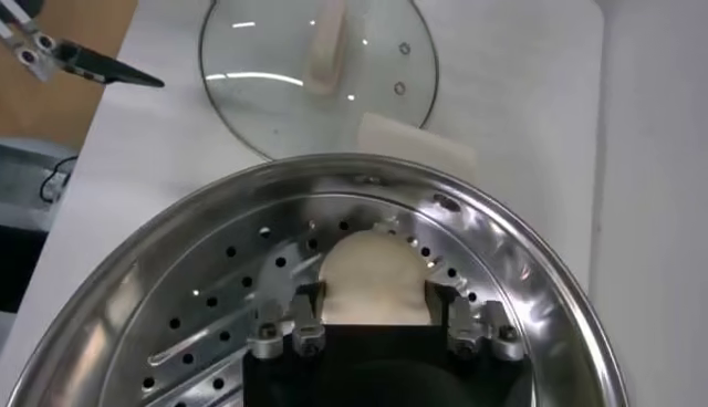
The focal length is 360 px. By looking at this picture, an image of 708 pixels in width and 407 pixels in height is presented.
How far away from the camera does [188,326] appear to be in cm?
24.2

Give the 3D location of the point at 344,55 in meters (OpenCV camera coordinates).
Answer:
(-0.016, -0.176, 0.427)

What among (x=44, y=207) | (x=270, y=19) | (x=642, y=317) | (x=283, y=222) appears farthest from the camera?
(x=44, y=207)

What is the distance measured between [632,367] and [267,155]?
438 millimetres

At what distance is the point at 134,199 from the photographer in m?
0.37

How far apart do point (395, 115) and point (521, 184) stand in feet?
0.58

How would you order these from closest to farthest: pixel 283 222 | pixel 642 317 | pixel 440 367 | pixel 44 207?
1. pixel 440 367
2. pixel 283 222
3. pixel 642 317
4. pixel 44 207

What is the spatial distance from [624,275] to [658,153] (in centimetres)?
13.9

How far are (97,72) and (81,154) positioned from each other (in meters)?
0.19

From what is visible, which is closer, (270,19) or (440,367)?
(440,367)

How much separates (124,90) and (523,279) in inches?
17.12

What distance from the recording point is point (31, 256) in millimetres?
741

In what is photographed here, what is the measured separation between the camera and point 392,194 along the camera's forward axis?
257 mm

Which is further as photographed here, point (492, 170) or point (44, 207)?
point (44, 207)

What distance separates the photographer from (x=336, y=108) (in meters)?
0.42

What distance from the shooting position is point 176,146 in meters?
0.39

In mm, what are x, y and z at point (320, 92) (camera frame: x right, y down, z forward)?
(-41, -123, 394)

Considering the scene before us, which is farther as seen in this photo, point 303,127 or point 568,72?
point 568,72

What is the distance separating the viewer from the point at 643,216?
392mm

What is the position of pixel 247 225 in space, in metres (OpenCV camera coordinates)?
(-0.077, 0.014, 0.250)

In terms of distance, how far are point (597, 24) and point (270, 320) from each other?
1.998ft

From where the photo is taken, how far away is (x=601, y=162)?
1.536 feet

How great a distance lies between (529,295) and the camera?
24.8 centimetres
